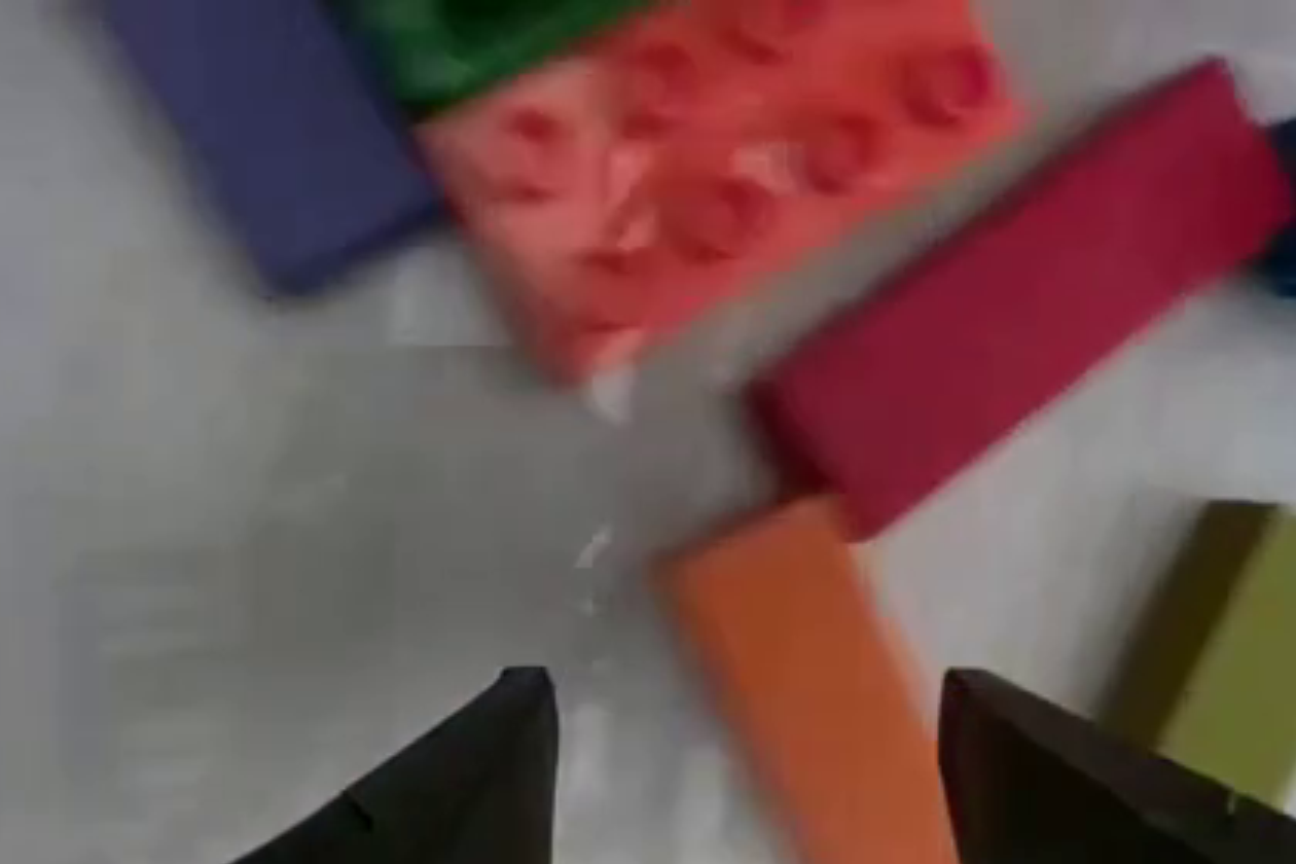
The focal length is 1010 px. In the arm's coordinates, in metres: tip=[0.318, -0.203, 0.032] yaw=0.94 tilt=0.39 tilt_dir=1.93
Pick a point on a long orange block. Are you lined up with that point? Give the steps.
Long orange block: at (828, 757)
Where the gripper would land: (662, 681)
Offset right in the image ≈ 0.019 m
Offset up in the image ≈ -0.009 m
Image right, in the arm's axes = (cos(yaw), sin(yaw)) = (cos(0.94), sin(0.94)) = (0.590, 0.808)
Image up, in the arm's axes = (-sin(yaw), cos(yaw)) = (-0.808, 0.590)
Move = offset right × image right + offset up × image up = 0.019 × (0.590, 0.808) + (-0.009) × (-0.808, 0.590) = (0.018, 0.010) m
Goal = tip + move = (0.318, -0.203) + (0.018, 0.010) = (0.336, -0.193) m
Length of the move = √(0.018² + 0.010²) = 0.021 m
Lined up (within 0.02 m)? 0.021 ≥ 0.02, so no
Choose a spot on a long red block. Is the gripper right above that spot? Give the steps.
Long red block: at (1029, 294)
Where the gripper would land: (662, 681)
Offset right in the image ≈ 0.044 m
Offset up in the image ≈ 0.052 m
Image right, in the arm's axes = (cos(yaw), sin(yaw)) = (cos(0.94), sin(0.94)) = (0.590, 0.808)
Image up, in the arm's axes = (-sin(yaw), cos(yaw)) = (-0.808, 0.590)
Move = offset right × image right + offset up × image up = 0.044 × (0.590, 0.808) + 0.052 × (-0.808, 0.590) = (-0.016, 0.066) m
Goal = tip + move = (0.318, -0.203) + (-0.016, 0.066) = (0.302, -0.137) m
Length of the move = √((-0.016)² + 0.066²) = 0.068 m
Lined up (within 0.02 m)? 0.068 ≥ 0.02, so no
